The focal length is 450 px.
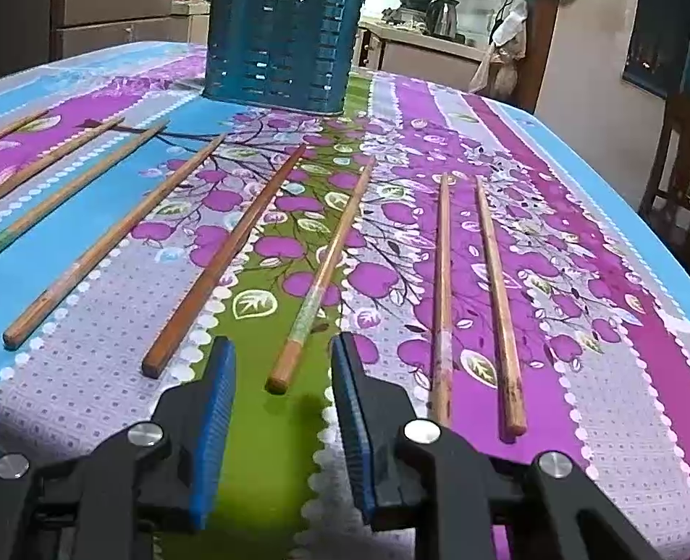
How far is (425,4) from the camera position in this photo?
6.432 feet

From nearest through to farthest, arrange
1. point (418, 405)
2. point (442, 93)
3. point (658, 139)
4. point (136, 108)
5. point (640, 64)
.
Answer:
point (418, 405), point (136, 108), point (442, 93), point (640, 64), point (658, 139)

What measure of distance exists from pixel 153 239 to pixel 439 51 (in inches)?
69.24

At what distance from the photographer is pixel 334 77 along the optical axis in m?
0.402

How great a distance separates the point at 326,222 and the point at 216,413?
0.161 m

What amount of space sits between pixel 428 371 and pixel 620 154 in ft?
6.162

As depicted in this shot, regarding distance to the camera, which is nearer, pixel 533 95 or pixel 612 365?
pixel 612 365

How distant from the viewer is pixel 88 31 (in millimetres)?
830

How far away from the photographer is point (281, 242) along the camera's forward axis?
8.47 inches

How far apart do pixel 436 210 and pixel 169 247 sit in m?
0.168

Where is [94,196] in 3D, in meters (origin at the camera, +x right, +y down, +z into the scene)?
(-0.138, -0.045, 0.216)

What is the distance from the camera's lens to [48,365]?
12.2cm

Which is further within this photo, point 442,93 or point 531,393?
point 442,93

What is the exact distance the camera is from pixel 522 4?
4.408 ft

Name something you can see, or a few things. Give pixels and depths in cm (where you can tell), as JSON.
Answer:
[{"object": "blue slotted utensil holder", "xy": [286, 41], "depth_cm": 37.4}, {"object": "chair", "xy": [688, 157]}]

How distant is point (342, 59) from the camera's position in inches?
15.50

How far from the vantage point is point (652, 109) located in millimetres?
1449

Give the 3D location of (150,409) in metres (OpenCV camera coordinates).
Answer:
(-0.058, 0.040, 0.122)
